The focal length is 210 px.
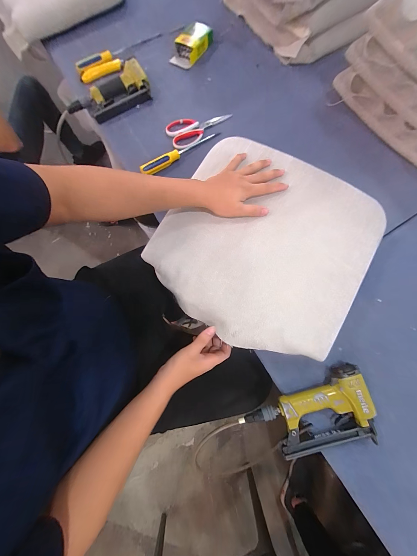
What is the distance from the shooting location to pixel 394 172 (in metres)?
0.589

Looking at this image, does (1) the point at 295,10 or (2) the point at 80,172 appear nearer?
(2) the point at 80,172

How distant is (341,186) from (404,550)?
2.348 ft

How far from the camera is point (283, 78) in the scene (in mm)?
653

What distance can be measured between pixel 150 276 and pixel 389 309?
0.604 m

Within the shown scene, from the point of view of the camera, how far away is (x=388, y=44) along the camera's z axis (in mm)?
493

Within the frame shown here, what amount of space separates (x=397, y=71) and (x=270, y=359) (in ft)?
2.441

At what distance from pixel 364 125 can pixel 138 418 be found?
36.41 inches

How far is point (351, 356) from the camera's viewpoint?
0.460 m

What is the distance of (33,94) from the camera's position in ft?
3.967

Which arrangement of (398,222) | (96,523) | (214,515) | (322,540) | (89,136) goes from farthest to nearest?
(89,136)
(214,515)
(322,540)
(398,222)
(96,523)

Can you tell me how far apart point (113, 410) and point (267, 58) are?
1.070 meters

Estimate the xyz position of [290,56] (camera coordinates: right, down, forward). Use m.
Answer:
(0.264, -0.708, 0.669)

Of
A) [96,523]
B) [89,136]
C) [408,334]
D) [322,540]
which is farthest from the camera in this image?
[89,136]

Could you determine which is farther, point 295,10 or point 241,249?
point 295,10

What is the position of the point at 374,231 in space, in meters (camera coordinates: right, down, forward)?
(0.368, -0.102, 0.463)

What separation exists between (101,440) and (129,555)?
4.362 feet

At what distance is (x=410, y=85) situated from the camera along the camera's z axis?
49.0 cm

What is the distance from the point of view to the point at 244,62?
0.681 metres

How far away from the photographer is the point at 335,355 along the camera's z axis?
0.461 meters

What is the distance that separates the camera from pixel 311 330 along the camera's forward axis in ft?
1.353

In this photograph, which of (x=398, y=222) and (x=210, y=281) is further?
(x=398, y=222)

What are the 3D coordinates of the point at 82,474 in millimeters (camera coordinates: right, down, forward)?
(-185, 288, 306)
